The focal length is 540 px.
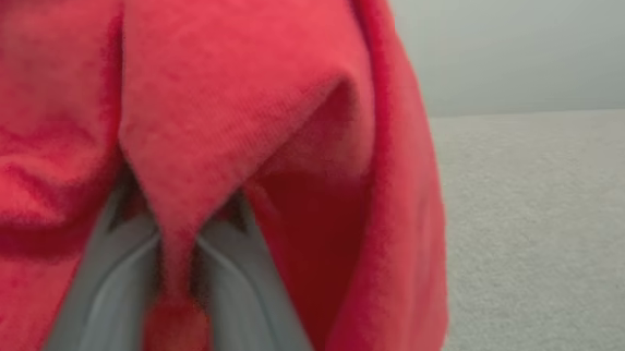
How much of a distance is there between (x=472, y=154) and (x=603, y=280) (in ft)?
0.523

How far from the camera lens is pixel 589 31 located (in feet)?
3.298

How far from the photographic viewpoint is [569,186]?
0.477 metres

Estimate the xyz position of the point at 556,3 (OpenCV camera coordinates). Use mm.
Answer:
(385, -279, 946)

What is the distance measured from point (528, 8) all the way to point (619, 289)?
2.187 ft

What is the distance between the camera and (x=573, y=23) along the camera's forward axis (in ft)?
3.218

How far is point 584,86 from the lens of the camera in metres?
1.073

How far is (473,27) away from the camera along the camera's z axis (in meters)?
0.908

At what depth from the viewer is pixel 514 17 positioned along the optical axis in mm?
927

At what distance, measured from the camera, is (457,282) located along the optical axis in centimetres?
35.6

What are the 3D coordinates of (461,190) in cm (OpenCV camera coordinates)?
(11.0, 1.0, 44.9)

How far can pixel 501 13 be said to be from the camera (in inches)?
35.90

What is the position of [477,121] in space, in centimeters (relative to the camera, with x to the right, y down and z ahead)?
(16.2, -5.7, 59.6)

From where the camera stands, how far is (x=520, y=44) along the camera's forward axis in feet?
3.157

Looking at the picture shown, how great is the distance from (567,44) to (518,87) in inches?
4.14
